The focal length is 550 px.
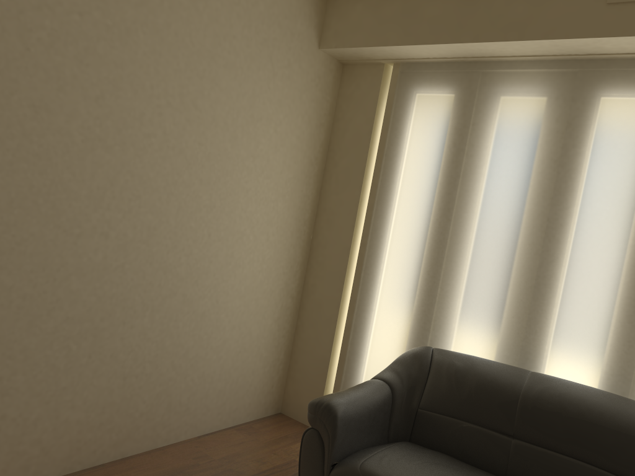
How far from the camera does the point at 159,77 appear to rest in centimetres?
279

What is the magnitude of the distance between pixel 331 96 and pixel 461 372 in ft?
6.89

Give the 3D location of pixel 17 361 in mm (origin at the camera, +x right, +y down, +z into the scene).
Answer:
(-1348, 556, 2473)

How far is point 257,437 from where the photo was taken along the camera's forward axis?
3597 millimetres

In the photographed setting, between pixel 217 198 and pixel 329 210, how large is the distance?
0.97m

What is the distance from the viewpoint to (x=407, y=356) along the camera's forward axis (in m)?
3.18

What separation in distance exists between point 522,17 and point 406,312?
182cm

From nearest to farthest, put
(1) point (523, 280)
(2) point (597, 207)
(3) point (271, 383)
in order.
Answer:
(2) point (597, 207), (1) point (523, 280), (3) point (271, 383)

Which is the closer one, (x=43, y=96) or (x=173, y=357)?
(x=43, y=96)

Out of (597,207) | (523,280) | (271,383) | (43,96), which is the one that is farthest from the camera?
(271,383)

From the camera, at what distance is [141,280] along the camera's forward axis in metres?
2.92

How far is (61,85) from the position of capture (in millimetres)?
2413

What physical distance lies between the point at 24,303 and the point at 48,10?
1.27 m

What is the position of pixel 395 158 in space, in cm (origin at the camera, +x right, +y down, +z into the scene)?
(52, -52, 362)

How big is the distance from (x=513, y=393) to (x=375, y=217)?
1.45 metres

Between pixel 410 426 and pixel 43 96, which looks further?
pixel 410 426

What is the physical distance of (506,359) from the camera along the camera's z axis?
10.2 feet

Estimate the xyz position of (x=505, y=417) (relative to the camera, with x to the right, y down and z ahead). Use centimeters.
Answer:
(91, 87, 268)

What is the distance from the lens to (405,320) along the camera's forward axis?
3505 millimetres

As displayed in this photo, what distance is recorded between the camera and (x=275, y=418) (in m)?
3.97

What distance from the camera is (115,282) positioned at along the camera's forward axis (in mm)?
2794

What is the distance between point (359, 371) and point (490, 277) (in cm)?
109

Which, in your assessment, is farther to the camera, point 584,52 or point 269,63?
point 269,63
